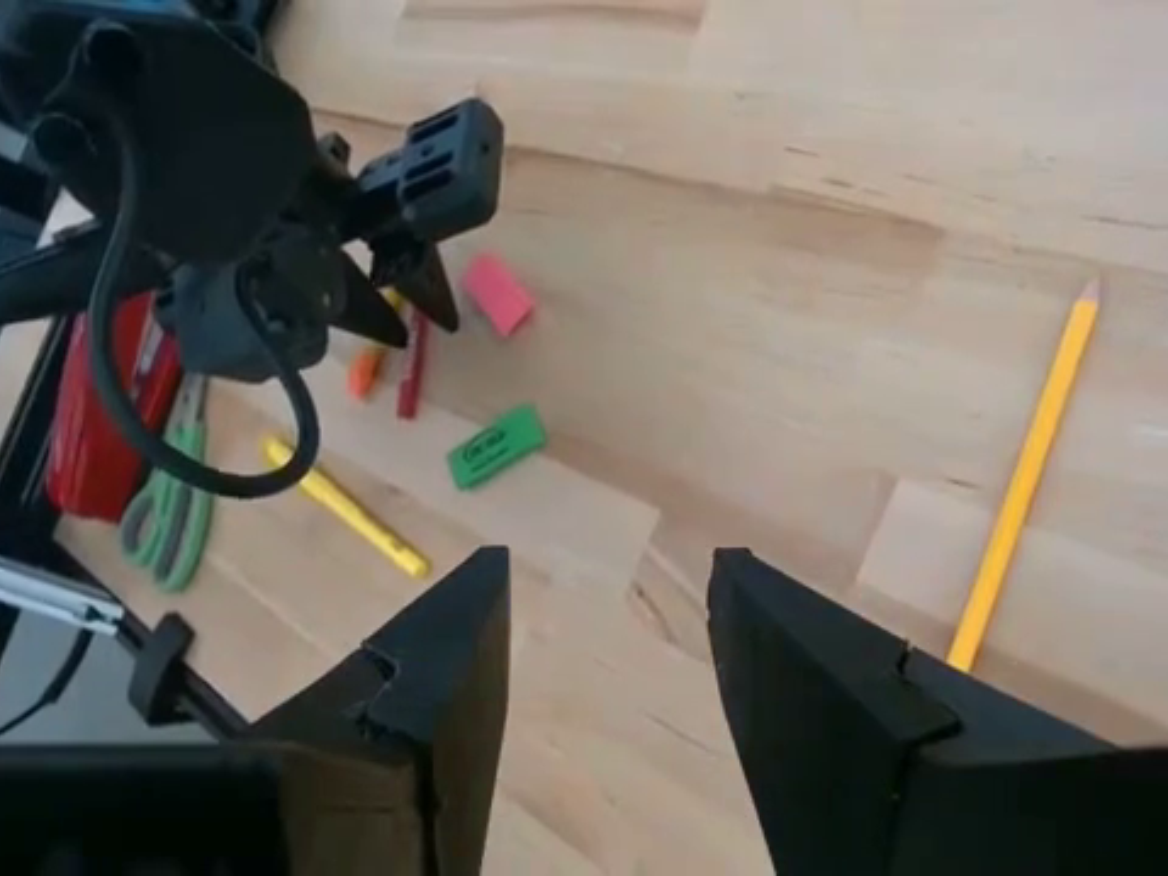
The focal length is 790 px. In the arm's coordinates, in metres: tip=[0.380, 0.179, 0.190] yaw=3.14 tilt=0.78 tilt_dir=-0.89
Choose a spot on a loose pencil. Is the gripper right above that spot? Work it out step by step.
Loose pencil: at (1020, 475)
Going straight down, the gripper lands at: (881, 602)
Offset right in the image ≈ 0.048 m
Offset up in the image ≈ 0.041 m
Image right, in the arm's axes = (cos(yaw), sin(yaw)) = (cos(3.14), sin(3.14)) = (-1.000, 0.002)
Image up, in the arm's axes = (-sin(yaw), cos(yaw)) = (-0.002, -1.000)
Move = offset right · image right + offset up · image up = 0.048 · (-1.000, 0.002) + 0.041 · (-0.002, -1.000) = (-0.048, -0.041) m
Target = tip + move = (0.380, 0.179) + (-0.048, -0.041) = (0.332, 0.138) m
Length of the move = √((-0.048)² + (-0.041)²) = 0.063 m
Lined up (within 0.02 m)? 0.063 ≥ 0.02, so no
